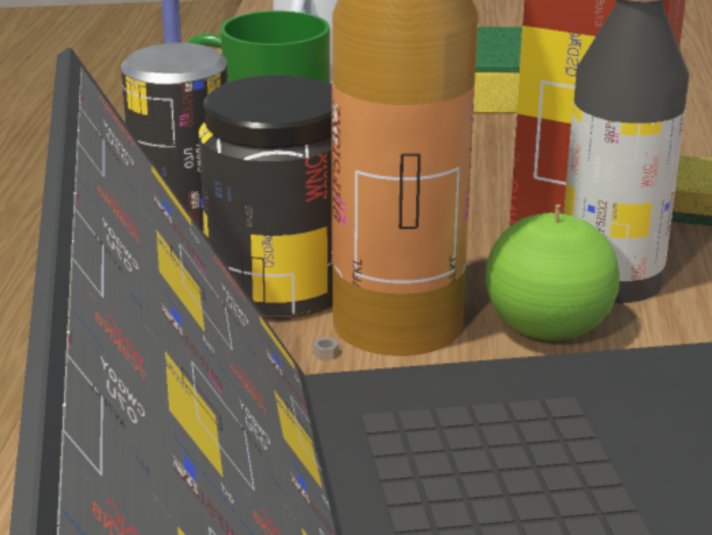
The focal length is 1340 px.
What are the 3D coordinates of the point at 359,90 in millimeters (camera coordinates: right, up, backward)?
(2, 91, -688)

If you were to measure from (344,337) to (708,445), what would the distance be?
21.2 centimetres

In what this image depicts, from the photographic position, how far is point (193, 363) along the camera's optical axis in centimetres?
51.5

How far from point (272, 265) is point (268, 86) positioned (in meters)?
0.10

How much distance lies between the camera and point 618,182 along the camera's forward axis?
772 millimetres

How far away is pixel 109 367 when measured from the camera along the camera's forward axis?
1.379 ft

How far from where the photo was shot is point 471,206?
3.032 ft

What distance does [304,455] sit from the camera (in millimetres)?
612

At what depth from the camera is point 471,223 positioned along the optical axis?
90.2 centimetres

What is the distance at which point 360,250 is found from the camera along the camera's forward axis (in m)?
0.73

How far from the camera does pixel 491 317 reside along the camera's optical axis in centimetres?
79.3

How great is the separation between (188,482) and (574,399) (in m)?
0.31

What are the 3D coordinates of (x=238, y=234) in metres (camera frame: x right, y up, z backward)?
(-0.067, 0.019, -0.762)

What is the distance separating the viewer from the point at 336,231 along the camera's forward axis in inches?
29.31

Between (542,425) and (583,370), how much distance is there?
59 mm

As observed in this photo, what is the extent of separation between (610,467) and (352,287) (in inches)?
7.07

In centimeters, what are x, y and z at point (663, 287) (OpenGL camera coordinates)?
(18.7, -1.2, -82.6)

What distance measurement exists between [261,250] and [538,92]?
0.21 meters
